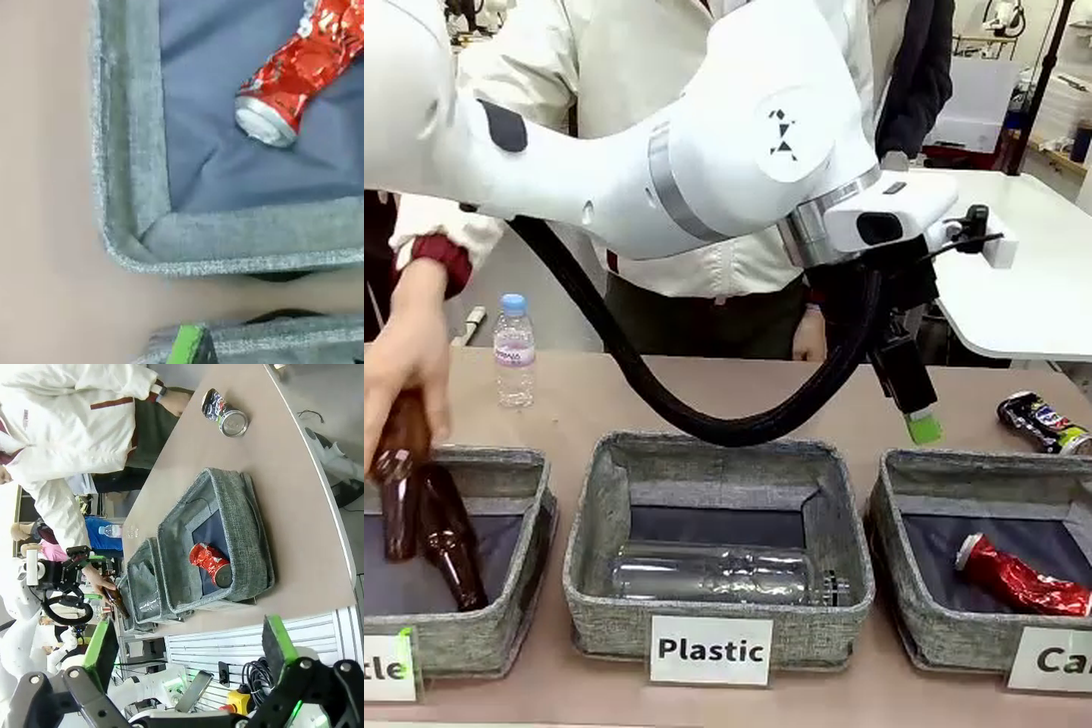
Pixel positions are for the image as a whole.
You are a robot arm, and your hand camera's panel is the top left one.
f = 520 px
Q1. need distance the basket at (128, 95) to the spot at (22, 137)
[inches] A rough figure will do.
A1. roughly 4 in

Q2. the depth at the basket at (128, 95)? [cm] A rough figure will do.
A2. It's roughly 38 cm from the lens.

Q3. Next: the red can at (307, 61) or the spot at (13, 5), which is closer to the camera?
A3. Pretty sure it's the red can at (307, 61).

